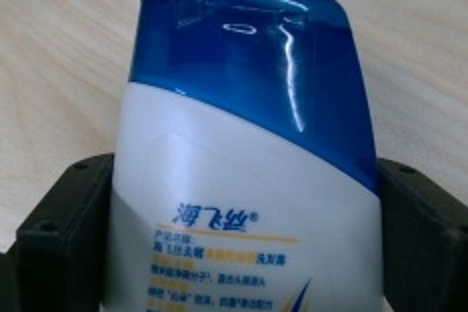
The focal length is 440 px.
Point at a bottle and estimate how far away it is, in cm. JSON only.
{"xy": [241, 303], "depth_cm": 7.2}
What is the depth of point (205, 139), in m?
0.08
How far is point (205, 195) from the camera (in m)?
0.08
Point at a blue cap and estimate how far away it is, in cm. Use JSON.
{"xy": [245, 47], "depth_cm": 7.9}
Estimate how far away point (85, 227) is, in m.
0.07
